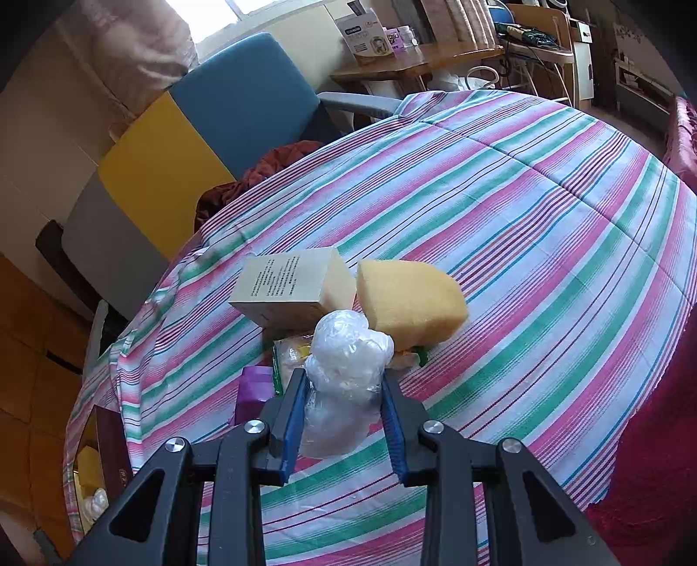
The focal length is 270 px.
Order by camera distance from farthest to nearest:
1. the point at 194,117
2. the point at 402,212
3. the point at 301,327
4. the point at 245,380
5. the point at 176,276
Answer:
the point at 194,117 > the point at 176,276 > the point at 402,212 > the point at 301,327 > the point at 245,380

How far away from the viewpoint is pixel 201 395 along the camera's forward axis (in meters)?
0.250

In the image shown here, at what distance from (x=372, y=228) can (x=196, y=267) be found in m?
0.259

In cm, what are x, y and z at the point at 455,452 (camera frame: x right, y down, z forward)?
(3.2, 4.3, 6.4)

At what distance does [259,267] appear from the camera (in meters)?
0.229

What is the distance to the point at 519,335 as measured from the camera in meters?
0.156

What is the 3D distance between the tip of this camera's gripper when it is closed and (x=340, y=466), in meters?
0.085

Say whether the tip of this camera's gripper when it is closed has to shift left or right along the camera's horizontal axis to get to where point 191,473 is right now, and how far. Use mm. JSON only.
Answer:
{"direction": "left", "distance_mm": 46}

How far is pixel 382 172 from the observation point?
1.025ft

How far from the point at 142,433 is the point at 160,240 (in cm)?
74.3

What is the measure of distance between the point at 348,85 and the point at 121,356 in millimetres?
1207

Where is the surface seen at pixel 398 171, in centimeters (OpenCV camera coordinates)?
(7.0, -16.6, 30.1)

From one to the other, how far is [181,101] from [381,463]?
99.4cm

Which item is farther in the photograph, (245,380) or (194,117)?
(194,117)

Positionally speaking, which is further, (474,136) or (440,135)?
(440,135)

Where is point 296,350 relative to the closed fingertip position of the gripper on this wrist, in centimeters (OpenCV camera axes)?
(-3.5, -0.3, 6.1)

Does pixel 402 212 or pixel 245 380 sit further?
pixel 402 212

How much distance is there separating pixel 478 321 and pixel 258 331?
20.4 centimetres

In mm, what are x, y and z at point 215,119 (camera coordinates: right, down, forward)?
(-395, -570, 614)

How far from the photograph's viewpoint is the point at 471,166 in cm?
25.6

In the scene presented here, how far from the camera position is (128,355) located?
1.196 feet

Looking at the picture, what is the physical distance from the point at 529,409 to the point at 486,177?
0.236 m

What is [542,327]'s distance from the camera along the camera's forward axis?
0.150 meters

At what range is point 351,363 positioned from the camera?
0.347 ft

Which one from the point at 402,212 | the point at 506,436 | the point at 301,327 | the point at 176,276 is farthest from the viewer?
the point at 176,276

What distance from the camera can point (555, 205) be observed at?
186mm

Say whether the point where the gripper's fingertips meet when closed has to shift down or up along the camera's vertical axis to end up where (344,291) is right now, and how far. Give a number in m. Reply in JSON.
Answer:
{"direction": "up", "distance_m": 0.047}
